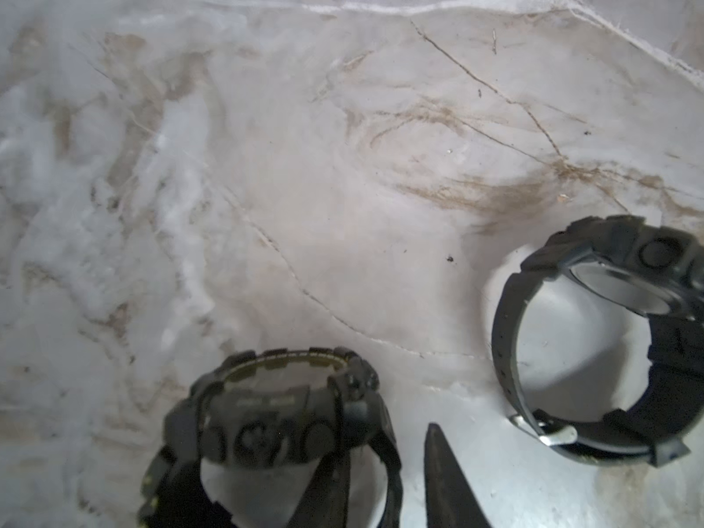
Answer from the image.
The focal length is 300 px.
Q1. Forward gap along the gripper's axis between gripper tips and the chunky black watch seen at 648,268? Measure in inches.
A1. 0.8 inches

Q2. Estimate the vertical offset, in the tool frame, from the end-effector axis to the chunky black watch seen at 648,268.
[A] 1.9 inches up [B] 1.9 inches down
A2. A

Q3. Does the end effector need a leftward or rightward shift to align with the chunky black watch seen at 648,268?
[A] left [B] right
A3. B

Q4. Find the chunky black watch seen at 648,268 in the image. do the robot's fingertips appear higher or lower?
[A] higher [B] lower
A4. B

